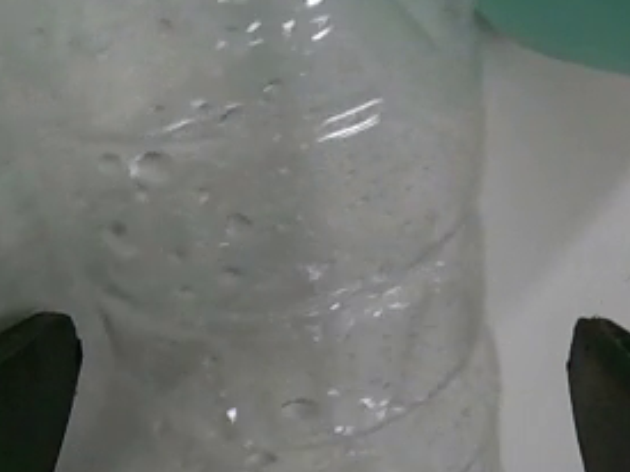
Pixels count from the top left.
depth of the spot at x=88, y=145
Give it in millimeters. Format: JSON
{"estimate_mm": 132}
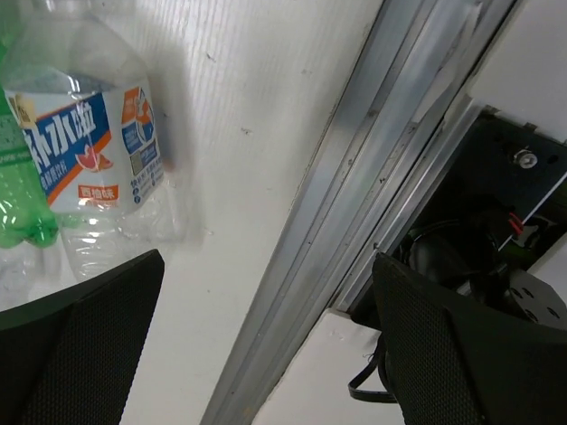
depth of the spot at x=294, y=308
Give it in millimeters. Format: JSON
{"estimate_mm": 332}
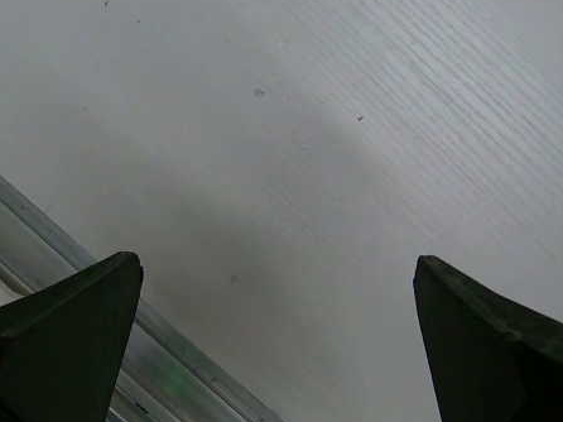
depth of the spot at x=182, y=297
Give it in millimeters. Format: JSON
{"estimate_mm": 287}
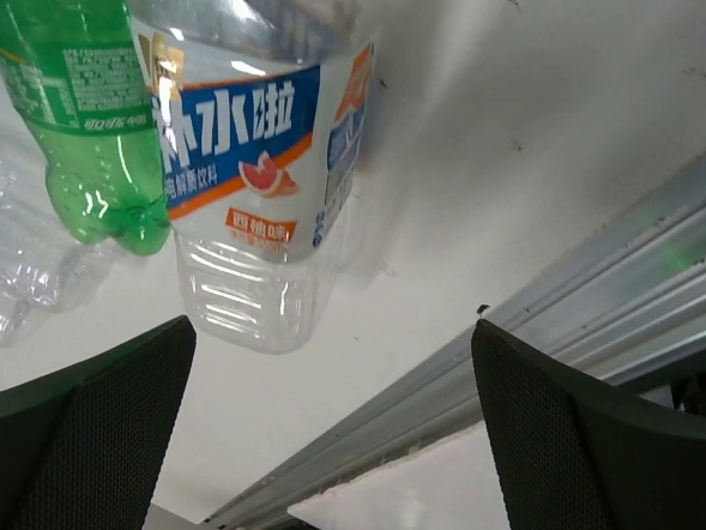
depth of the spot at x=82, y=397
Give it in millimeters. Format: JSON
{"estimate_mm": 89}
